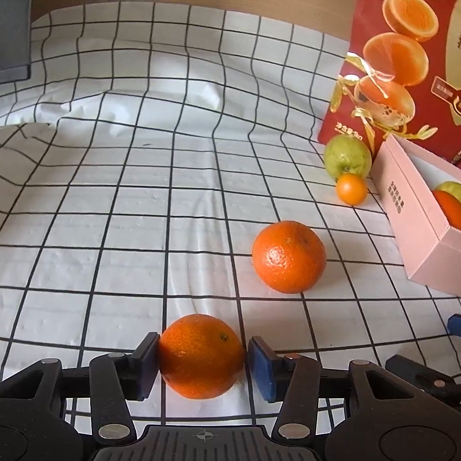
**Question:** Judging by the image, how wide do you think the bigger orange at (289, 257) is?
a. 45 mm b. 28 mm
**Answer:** a

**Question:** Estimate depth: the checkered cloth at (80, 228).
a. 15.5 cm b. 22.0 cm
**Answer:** b

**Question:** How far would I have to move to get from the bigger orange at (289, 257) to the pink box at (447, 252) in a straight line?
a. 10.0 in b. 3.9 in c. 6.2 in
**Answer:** c

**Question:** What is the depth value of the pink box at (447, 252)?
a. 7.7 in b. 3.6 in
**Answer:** a

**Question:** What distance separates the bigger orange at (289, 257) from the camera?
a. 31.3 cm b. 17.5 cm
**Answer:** b

